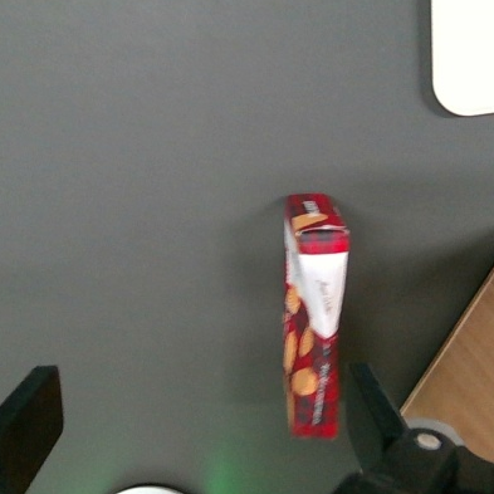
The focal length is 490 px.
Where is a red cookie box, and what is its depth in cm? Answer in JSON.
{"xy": [314, 313], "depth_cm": 40.7}
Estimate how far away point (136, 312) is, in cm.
53.0
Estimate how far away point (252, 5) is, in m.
0.429
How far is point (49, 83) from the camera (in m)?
0.457
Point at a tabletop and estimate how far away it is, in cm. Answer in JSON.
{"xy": [81, 155], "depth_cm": 47.8}
